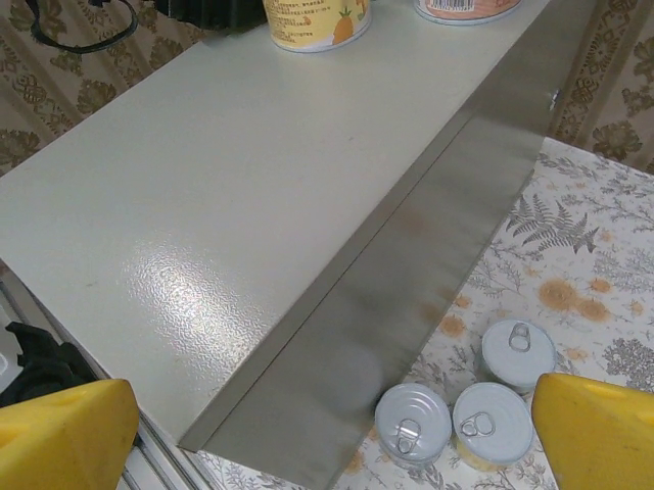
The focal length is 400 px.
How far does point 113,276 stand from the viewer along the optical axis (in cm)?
18.3

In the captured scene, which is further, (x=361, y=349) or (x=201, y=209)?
(x=361, y=349)

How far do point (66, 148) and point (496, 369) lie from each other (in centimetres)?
42.0

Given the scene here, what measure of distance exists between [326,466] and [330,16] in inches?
14.00

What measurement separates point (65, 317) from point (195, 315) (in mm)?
60

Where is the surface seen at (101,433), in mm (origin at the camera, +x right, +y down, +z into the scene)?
(-46, 38, 80)

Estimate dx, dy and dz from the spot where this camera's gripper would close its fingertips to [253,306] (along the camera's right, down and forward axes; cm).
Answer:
(-3.2, -1.0, 7.0)

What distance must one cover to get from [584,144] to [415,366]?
47.3 centimetres

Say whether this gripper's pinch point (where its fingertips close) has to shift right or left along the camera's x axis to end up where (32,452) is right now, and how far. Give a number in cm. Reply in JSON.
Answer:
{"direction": "left", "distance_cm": 4.8}

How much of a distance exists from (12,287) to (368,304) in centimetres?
68.0

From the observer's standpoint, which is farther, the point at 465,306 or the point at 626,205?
the point at 626,205

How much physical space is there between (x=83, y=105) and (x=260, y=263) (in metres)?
0.63

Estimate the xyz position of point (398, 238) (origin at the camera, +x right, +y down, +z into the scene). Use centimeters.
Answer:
(3.9, -0.4, 22.9)

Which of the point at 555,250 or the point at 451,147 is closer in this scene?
the point at 451,147

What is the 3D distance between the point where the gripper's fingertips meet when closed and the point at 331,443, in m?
0.26

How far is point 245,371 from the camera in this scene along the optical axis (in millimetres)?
155

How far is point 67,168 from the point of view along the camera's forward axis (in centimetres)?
23.5

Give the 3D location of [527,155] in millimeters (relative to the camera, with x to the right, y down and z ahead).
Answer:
(244, -110, 488)

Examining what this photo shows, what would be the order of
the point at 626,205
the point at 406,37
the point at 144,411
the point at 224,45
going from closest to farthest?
the point at 144,411
the point at 406,37
the point at 224,45
the point at 626,205

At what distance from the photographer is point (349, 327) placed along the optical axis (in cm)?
23.2

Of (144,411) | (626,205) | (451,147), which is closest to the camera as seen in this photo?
(144,411)

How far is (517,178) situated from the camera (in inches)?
19.76

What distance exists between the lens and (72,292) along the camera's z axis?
18.1 centimetres

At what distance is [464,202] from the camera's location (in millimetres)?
322

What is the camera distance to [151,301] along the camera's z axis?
17.2 centimetres

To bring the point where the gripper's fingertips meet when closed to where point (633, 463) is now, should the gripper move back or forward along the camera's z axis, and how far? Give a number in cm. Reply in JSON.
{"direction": "back", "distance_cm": 2.8}

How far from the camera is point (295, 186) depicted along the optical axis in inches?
7.85
